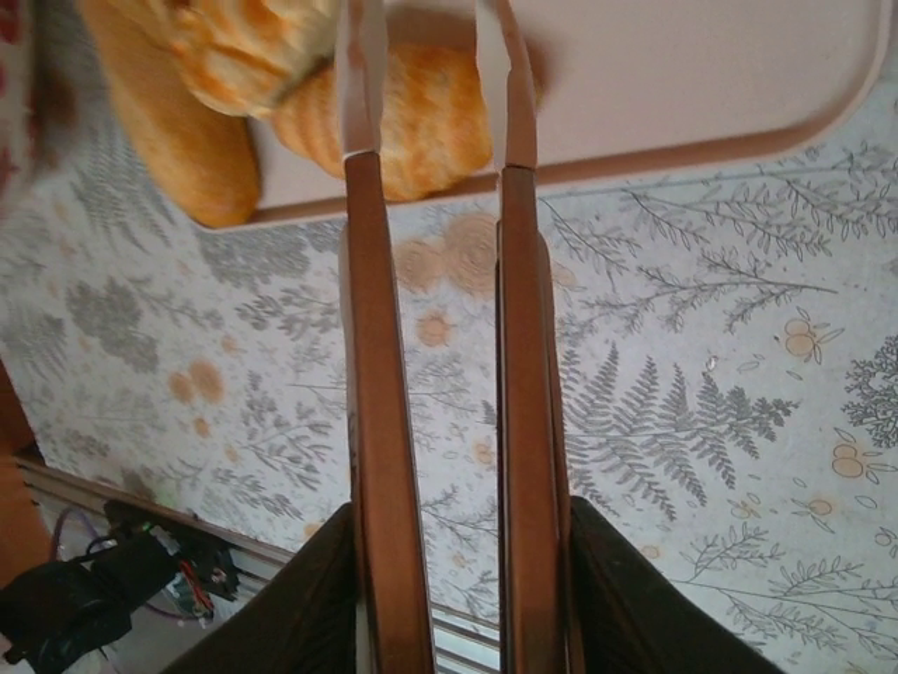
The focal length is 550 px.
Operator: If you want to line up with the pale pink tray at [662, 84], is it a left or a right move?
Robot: right
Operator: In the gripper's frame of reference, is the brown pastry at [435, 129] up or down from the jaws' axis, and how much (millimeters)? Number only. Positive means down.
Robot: -48
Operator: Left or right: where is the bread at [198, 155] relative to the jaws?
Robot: left
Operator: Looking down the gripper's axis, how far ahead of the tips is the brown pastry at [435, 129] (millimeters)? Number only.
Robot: 175
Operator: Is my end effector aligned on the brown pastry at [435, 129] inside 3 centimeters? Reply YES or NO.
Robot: NO
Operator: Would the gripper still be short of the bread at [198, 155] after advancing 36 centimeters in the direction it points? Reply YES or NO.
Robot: NO
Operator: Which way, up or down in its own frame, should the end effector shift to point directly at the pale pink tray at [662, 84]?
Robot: up
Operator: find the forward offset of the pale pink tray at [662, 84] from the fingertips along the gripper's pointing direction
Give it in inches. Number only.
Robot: 6.6
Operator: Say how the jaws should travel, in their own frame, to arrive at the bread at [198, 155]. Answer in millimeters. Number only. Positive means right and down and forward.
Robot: [-141, -29, 240]
